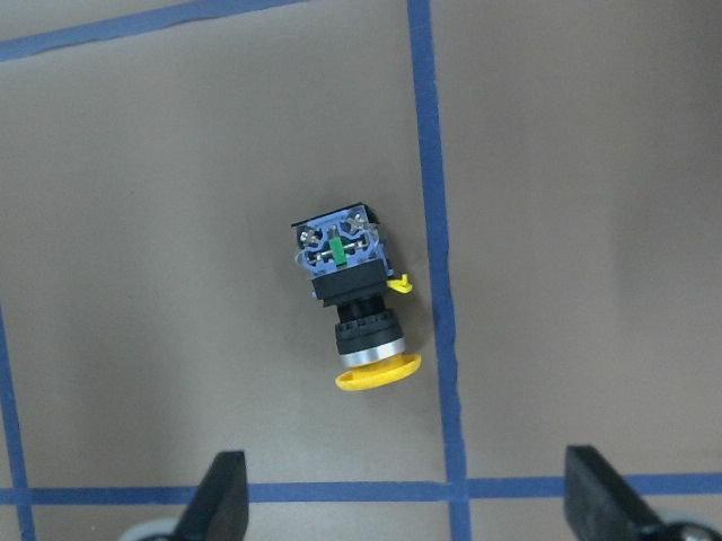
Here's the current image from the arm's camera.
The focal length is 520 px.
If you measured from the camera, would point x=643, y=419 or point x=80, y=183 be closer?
point x=643, y=419
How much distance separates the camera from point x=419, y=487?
25.0 cm
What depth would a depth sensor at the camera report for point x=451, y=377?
24.2 cm
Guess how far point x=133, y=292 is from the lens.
26.5 cm
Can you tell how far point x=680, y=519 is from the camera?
23.1 cm
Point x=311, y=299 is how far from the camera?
25.0 cm
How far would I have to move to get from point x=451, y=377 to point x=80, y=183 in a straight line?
20.7 cm
